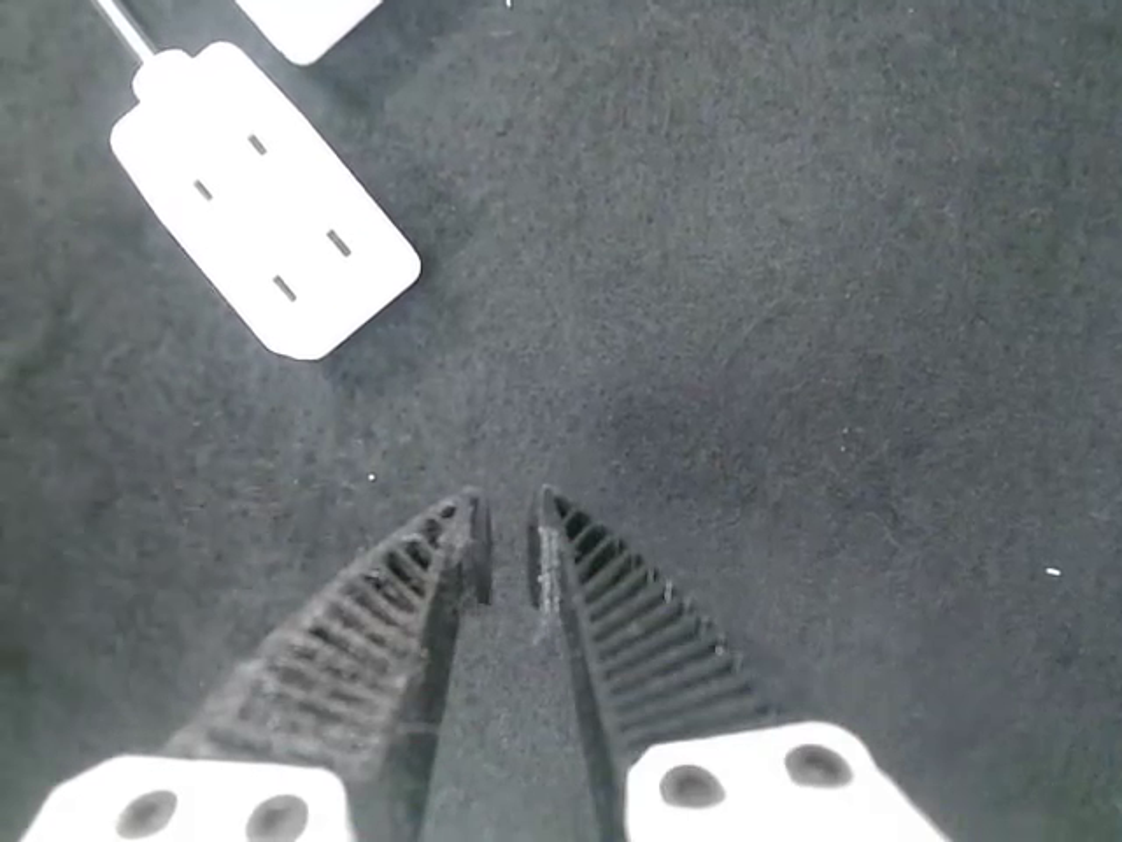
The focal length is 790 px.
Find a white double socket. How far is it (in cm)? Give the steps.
Pixel: (262, 202)
Edges: (161, 220), (295, 108)
Span in the image = √((295 - 161)² + (220 - 108)²) = 175 px
Actual span ≈ 3.1 cm
Distance = focal length × actual span / span in the image = 790 × 3.1 / 175 = 14.0 cm
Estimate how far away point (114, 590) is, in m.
0.157
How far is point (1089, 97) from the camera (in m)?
0.154
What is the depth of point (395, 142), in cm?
15.1
